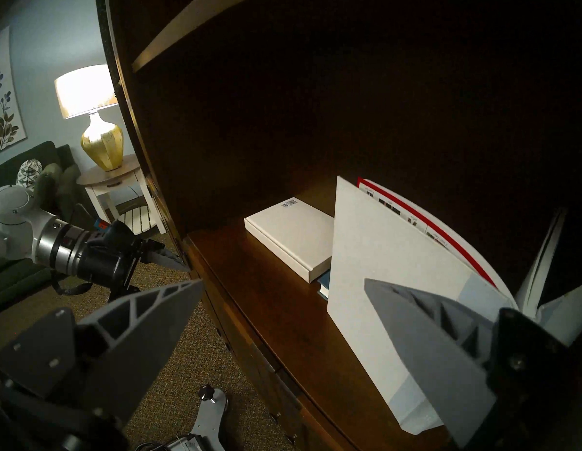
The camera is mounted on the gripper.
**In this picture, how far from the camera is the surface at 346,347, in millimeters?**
Approximately 335 mm.

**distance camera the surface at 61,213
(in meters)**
I'd say 1.363 m.

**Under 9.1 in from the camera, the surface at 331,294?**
no

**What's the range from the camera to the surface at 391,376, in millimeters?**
The camera is 247 mm from the surface at 391,376.

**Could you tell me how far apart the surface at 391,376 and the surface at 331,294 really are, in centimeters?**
~13.5 cm

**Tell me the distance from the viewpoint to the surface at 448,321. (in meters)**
Looks like 0.071 m.

